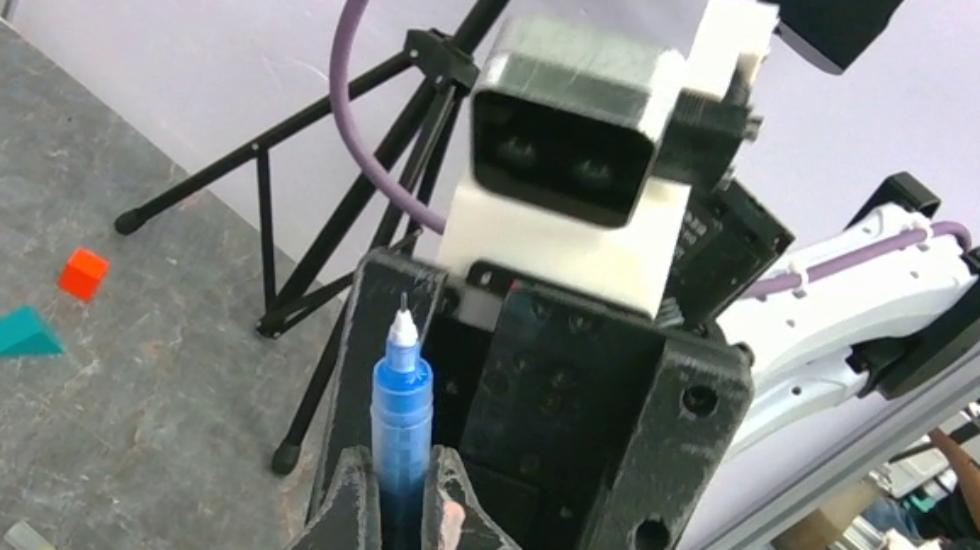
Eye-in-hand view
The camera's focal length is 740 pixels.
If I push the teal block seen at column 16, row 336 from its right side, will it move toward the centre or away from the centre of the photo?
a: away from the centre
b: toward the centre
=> a
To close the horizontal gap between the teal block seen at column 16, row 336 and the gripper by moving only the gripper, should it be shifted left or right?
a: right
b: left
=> b
